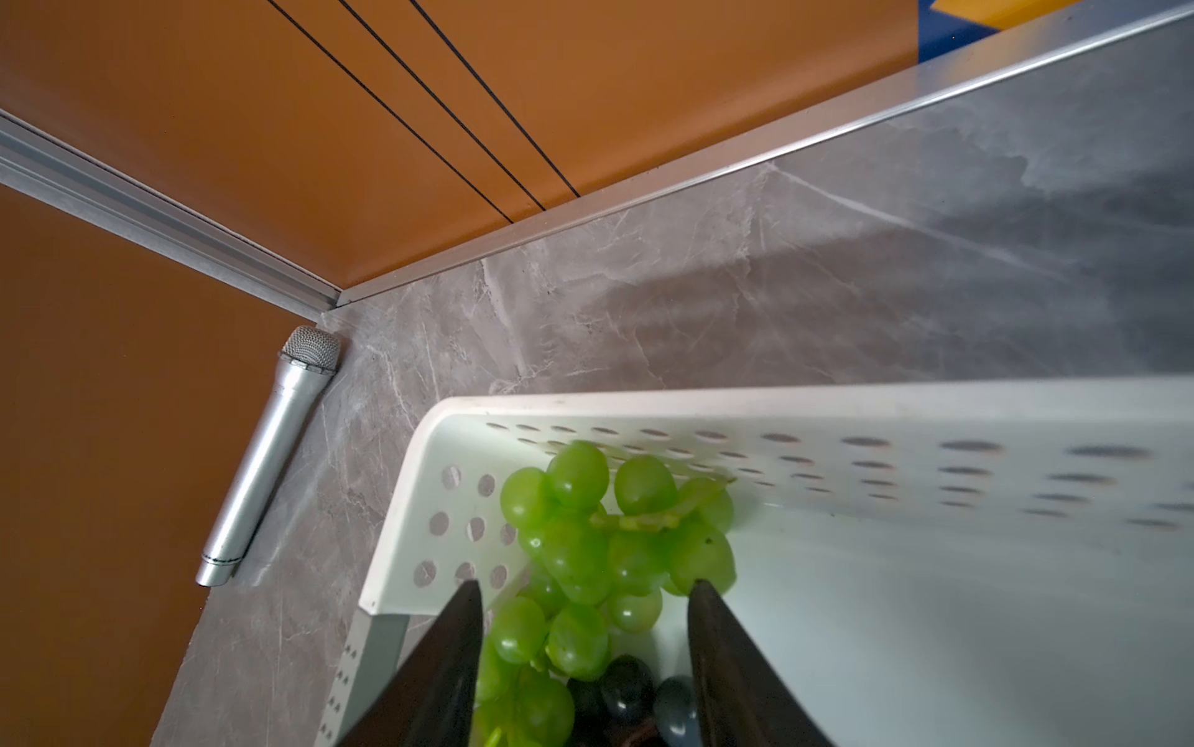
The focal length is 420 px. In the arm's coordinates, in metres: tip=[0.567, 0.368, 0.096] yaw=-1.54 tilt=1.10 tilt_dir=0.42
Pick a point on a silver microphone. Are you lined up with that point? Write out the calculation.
Silver microphone: pixel (308, 356)
Spot straight below the gripper: (656, 606)
Error right in the image: about -0.343 m
Error up in the image: about 0.189 m
Image right, in the arm's axes = (cos(yaw), sin(yaw)) = (cos(-1.54), sin(-1.54)) = (0.031, -1.000)
Image up, in the arm's axes = (-sin(yaw), cos(yaw)) = (1.000, 0.031)
Move = error right * image right + error up * image up = -0.343 * (0.031, -1.000) + 0.189 * (1.000, 0.031) = (0.178, 0.349) m
Goal = tip + move = (0.567, 0.368) + (0.178, 0.349) = (0.745, 0.717) m
Distance to move = sqrt(0.178^2 + 0.349^2) = 0.392 m
Lined up (within 0.02 m)? 0.392 >= 0.02, so no
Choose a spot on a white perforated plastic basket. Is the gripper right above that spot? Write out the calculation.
White perforated plastic basket: pixel (964, 533)
Spot straight below the gripper: (656, 606)
Error right in the image: about 0.076 m
Error up in the image: about 0.018 m
Image right, in the arm's axes = (cos(yaw), sin(yaw)) = (cos(-1.54), sin(-1.54)) = (0.031, -1.000)
Image up, in the arm's axes = (-sin(yaw), cos(yaw)) = (1.000, 0.031)
Move = error right * image right + error up * image up = 0.076 * (0.031, -1.000) + 0.018 * (1.000, 0.031) = (0.020, -0.075) m
Goal = tip + move = (0.567, 0.368) + (0.020, -0.075) = (0.587, 0.293) m
Distance to move = sqrt(0.020^2 + (-0.075)^2) = 0.078 m
Lined up (within 0.02 m)? 0.078 >= 0.02, so no
